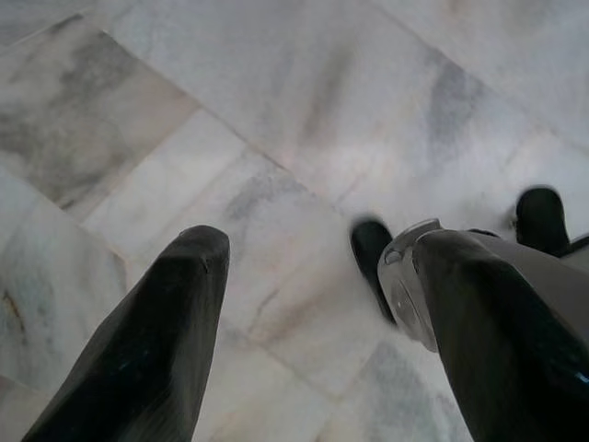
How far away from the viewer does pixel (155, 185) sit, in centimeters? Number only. 67.7
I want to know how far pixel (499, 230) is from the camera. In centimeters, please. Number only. 62.1
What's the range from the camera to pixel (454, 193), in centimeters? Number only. 63.7
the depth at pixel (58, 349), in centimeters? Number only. 71.2
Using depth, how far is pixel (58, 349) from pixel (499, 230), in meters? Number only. 0.837
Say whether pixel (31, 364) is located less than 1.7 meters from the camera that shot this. yes
